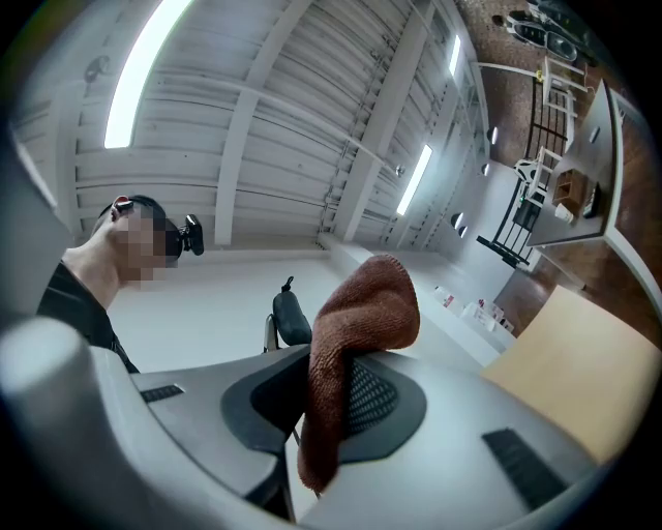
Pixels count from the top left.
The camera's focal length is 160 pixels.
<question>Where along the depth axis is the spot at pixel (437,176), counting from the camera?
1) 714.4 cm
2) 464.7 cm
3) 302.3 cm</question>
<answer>3</answer>
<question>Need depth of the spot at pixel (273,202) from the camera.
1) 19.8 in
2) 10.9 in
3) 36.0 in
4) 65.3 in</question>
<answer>4</answer>
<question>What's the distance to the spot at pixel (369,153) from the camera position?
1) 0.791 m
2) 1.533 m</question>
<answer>2</answer>
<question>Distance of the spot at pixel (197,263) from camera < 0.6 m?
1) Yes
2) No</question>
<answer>2</answer>
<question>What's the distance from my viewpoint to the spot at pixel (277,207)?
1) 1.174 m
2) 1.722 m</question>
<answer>2</answer>
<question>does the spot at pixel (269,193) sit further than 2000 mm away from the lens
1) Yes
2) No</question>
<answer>2</answer>
